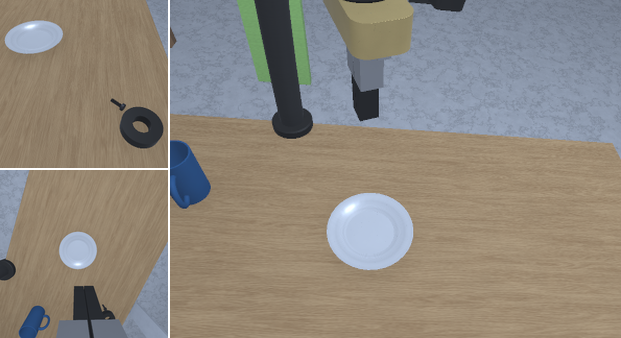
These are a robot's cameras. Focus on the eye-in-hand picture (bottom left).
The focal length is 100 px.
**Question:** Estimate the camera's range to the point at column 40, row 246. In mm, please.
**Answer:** 404 mm

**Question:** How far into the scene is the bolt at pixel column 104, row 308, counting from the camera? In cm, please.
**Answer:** 47.8 cm

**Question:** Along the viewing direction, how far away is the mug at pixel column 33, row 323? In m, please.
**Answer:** 0.366 m

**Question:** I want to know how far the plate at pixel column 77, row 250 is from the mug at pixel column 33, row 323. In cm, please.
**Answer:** 33.6 cm

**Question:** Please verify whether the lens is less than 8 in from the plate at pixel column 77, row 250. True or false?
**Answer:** false

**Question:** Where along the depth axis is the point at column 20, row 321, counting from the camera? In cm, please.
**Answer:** 45.8 cm

